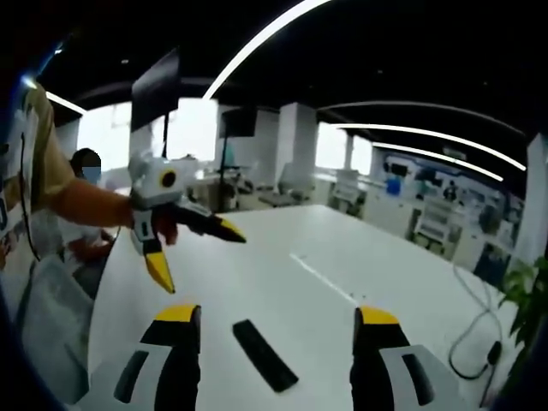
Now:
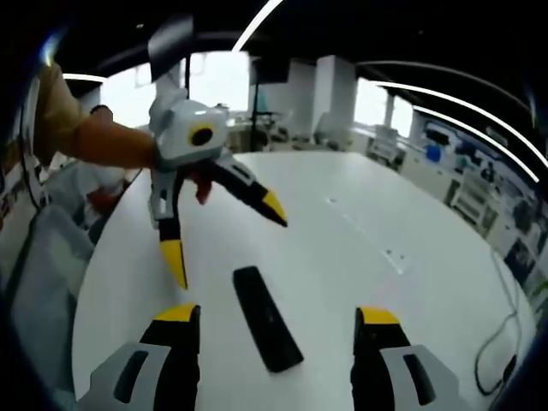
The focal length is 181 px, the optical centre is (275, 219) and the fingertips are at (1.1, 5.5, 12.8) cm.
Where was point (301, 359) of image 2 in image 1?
[296, 379]
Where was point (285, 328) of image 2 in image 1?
[279, 359]
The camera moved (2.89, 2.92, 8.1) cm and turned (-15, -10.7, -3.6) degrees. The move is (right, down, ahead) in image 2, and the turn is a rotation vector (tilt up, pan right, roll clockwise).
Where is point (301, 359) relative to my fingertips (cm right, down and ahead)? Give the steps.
Same point in image 1: (296, 379)
Lens distortion: too large to triangulate
Depth by eye: about 15.0 cm
Right of the camera: about 2.8 cm
Down from the camera: about 15.0 cm
From the fingertips = (right, down, depth) - fingertips = (2.8, 15.0, 15.0) - (1.1, 5.5, 12.8) = (1.7, 9.5, 2.2) cm
Would the fingertips close on that exact spot? no
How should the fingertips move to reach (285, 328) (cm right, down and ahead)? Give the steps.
Same point in image 1: (279, 359)
Lens distortion: too large to triangulate
Depth by eye: about 18.3 cm
Right of the camera: about 1.1 cm
Down from the camera: about 12.6 cm
From the fingertips = (right, down, depth) - fingertips = (1.1, 12.6, 18.3) - (1.1, 5.5, 12.8) = (0.0, 7.1, 5.5) cm
Would the fingertips close on that exact spot? no
